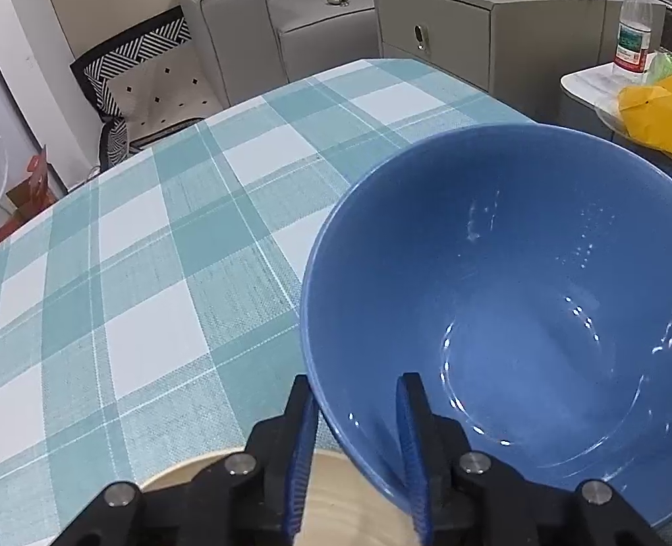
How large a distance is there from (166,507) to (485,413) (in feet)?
0.47

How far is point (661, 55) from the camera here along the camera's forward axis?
48.4 centimetres

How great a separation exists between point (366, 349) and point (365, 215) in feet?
0.17

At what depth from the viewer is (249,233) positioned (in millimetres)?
313

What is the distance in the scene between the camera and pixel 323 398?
0.11 metres

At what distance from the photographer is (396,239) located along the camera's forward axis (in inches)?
6.65

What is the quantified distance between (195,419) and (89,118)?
1654 millimetres

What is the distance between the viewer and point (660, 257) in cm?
13.8

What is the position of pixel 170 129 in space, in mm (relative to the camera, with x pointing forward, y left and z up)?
(1470, 672, 579)

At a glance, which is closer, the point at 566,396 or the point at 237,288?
the point at 566,396

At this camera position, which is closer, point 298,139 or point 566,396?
point 566,396

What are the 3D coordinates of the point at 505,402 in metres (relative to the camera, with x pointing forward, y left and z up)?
(0.166, -0.077, -0.059)

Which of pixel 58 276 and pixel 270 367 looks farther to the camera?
pixel 58 276

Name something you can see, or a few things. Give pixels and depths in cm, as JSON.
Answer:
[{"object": "checked tablecloth", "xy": [129, 271], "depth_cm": 31.3}]

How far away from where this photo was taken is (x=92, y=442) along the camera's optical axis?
0.711ft

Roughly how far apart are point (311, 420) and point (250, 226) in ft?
0.77

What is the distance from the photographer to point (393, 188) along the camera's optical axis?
0.540 feet

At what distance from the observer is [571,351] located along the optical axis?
168mm
